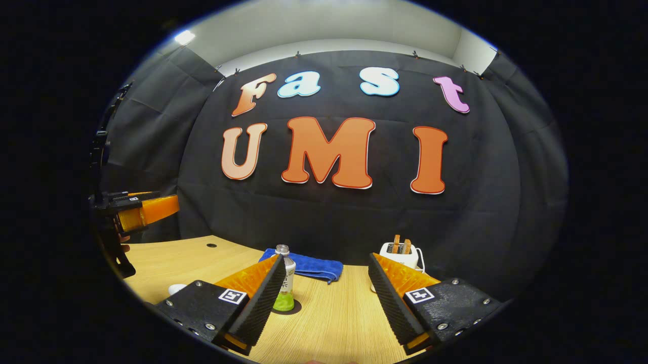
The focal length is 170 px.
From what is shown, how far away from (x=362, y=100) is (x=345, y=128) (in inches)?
7.21

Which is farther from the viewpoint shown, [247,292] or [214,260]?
[214,260]

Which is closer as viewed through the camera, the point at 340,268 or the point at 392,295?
the point at 392,295

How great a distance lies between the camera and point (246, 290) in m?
0.074

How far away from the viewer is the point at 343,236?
590 millimetres

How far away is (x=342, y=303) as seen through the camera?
33.8 cm

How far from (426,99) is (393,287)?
0.828m

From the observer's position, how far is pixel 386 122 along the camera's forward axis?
573 millimetres

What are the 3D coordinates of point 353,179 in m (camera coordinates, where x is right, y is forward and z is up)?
(0.103, 0.583, 0.028)

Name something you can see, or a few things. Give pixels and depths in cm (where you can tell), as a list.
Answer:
- water bottle [287, 285]
- blue cloth [310, 266]: 53.1 cm

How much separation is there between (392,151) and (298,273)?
0.615 meters

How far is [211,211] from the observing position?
71.0cm

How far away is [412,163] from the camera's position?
542mm

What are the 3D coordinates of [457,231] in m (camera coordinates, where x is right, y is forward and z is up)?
(0.551, 0.479, -0.216)

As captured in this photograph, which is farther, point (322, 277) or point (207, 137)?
point (207, 137)

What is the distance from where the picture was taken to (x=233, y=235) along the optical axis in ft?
2.247

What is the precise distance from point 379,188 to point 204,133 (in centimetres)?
104.5

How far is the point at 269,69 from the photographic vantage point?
0.732 meters
